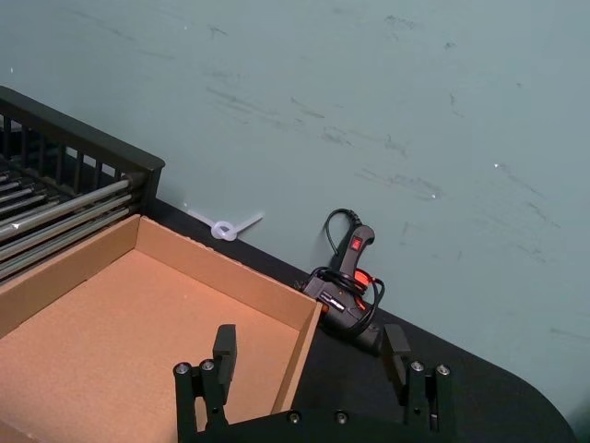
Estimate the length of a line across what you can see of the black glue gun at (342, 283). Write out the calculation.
True span ~ 13.4 cm
Edge pixels: (340, 338), (347, 210)
Apparent span = sqrt((347 - 340)**2 + (338 - 210)**2) = 128 px
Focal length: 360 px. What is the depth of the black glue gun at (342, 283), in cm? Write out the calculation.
Distance from the camera = focal length * true span / apparent span = 360 * 13.4 / 128 = 37.7 cm
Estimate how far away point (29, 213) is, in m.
0.346
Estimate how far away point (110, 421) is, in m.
0.223
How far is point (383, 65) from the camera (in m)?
0.338
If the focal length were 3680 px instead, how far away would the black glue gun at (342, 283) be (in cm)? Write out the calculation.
Distance from the camera = focal length * true span / apparent span = 3680 * 13.4 / 128 = 385.2 cm
